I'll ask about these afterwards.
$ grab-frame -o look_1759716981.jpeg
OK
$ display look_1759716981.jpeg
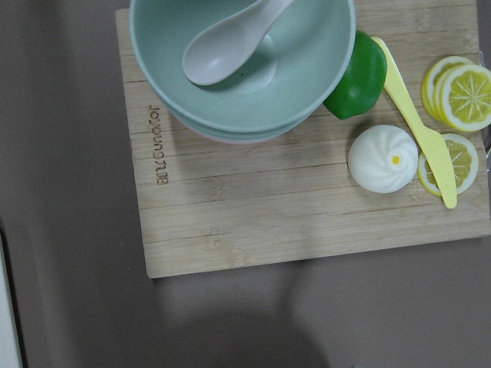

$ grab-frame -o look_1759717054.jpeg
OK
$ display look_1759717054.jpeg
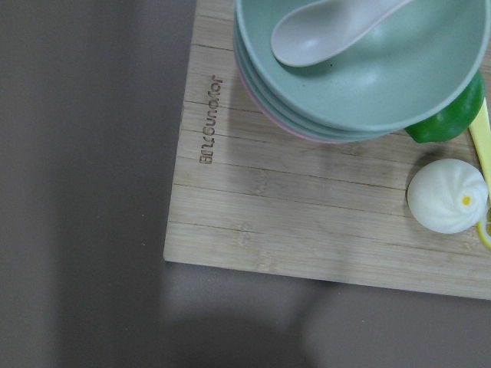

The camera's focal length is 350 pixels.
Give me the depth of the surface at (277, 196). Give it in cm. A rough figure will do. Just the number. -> 29
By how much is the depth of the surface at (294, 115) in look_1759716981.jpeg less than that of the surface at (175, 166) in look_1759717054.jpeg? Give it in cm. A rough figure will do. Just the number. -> 8
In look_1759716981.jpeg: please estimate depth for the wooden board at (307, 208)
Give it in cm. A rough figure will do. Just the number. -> 33
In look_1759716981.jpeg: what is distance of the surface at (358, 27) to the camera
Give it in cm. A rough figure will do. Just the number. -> 32
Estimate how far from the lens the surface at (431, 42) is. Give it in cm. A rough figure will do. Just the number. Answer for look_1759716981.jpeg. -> 33
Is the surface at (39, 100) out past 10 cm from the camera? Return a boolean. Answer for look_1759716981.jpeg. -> true
